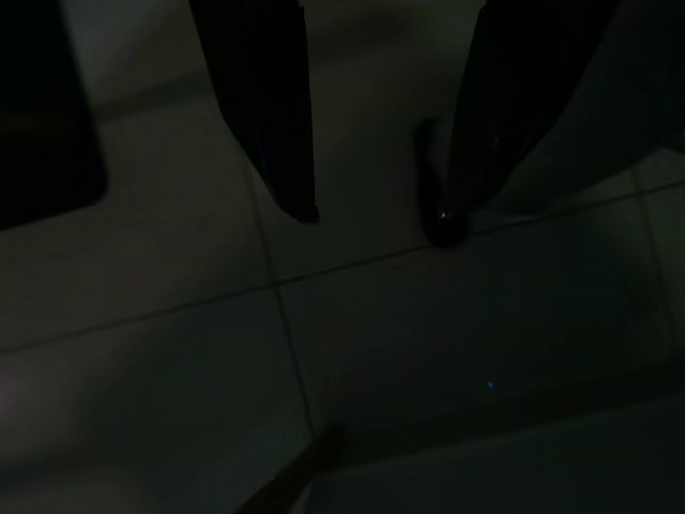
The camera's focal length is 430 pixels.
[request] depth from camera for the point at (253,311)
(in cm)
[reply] 69 cm.
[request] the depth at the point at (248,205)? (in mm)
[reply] 681 mm.
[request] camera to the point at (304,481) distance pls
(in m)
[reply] 0.55 m.
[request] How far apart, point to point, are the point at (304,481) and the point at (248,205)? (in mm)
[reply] 412 mm.
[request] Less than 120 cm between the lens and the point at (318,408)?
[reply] Yes.
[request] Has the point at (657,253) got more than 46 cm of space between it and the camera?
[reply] Yes.
